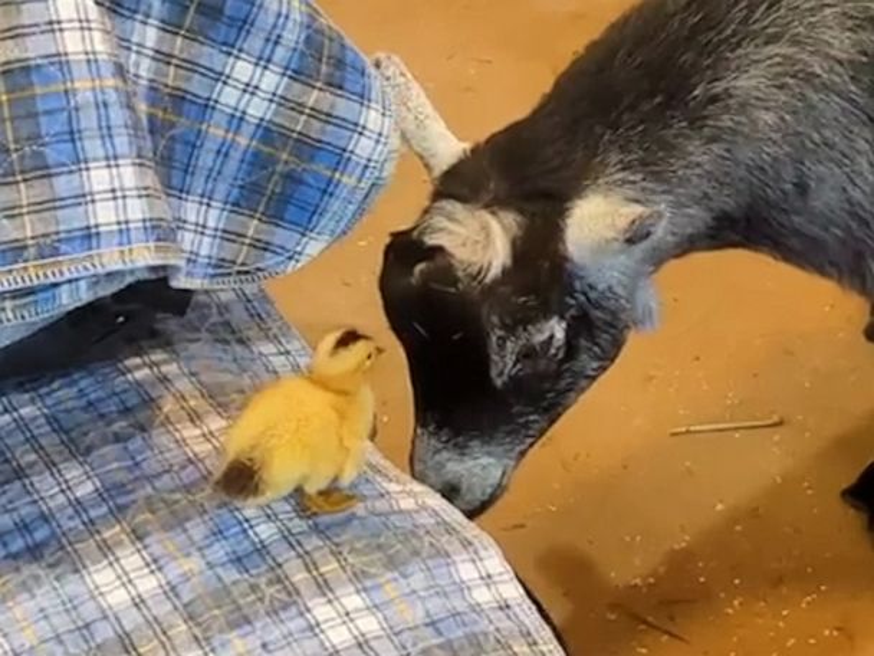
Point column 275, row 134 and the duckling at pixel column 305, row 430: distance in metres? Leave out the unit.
0.16
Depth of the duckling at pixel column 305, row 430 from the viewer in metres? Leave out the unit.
1.44
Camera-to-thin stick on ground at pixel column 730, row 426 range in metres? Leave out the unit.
2.00
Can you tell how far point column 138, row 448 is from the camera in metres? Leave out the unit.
1.44
